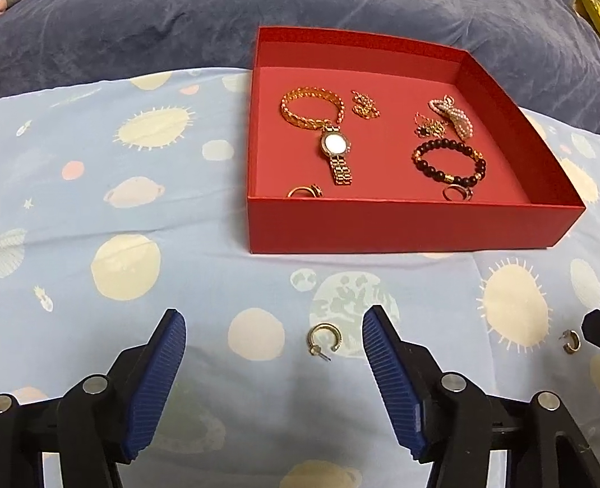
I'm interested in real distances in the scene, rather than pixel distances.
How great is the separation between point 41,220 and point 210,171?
131 millimetres

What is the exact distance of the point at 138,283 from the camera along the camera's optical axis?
18.3 centimetres

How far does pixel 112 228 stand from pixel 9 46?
83.6 cm

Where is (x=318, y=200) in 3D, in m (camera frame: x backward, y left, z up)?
(-0.168, -0.009, 0.021)

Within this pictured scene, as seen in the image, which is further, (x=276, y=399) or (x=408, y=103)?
(x=408, y=103)

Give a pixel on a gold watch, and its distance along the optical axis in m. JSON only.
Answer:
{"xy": [336, 144], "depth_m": 0.253}

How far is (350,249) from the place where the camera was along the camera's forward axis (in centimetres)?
20.6

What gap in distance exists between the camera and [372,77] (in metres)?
0.342

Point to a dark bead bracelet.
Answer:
(449, 159)

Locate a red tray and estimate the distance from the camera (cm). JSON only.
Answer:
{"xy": [409, 227], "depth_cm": 19.0}

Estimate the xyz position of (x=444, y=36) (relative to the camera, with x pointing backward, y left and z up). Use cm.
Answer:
(-65.0, -34.4, 47.2)

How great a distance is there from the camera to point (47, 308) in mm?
165

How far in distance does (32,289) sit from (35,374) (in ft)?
0.185

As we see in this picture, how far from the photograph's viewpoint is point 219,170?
9.41 inches

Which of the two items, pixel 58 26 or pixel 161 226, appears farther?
pixel 58 26

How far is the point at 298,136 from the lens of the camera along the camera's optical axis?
27.1 cm

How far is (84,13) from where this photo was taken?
54.2 centimetres

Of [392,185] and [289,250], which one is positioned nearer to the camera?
[289,250]

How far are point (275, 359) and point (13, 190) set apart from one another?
24.2 cm

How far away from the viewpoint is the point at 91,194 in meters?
0.214
